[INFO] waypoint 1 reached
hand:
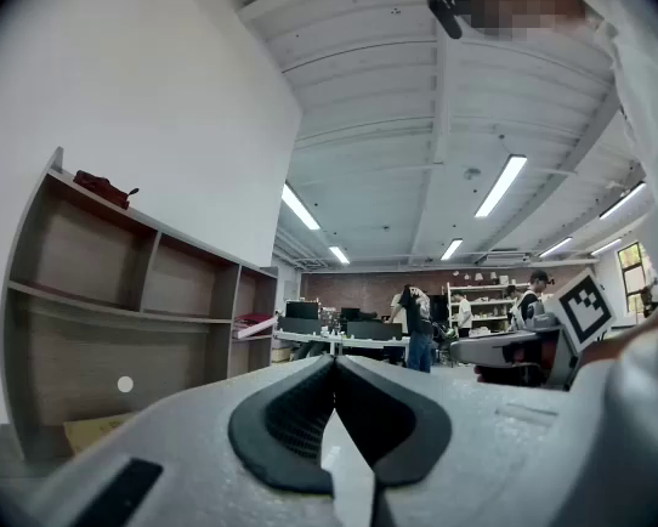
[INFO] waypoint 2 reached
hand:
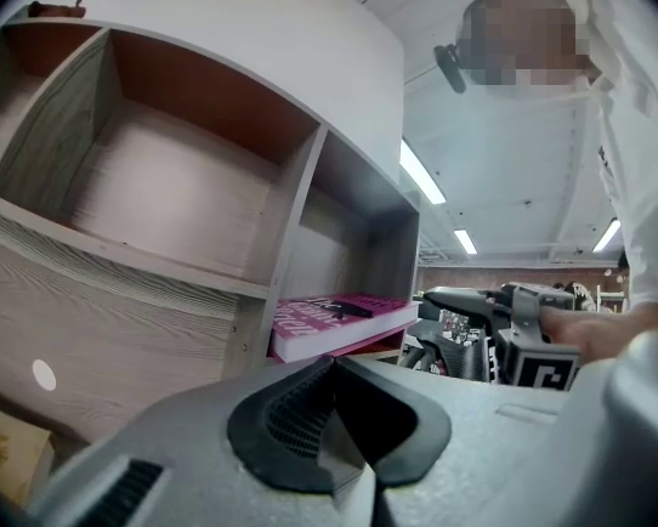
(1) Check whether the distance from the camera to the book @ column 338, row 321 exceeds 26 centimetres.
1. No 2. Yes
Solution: 1
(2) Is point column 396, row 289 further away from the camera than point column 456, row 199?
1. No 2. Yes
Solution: 1
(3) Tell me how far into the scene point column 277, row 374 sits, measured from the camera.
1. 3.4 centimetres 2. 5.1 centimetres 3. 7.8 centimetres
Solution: 3
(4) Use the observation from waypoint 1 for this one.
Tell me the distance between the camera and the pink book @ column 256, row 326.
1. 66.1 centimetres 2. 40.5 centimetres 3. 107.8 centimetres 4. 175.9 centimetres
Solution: 1
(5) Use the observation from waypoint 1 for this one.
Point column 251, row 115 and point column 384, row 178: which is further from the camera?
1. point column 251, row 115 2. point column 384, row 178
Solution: 2
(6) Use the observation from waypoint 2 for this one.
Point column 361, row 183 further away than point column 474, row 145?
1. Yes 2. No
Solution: 2
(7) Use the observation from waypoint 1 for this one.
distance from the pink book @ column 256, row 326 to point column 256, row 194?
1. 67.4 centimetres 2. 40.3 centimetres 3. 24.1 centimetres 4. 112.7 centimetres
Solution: 1
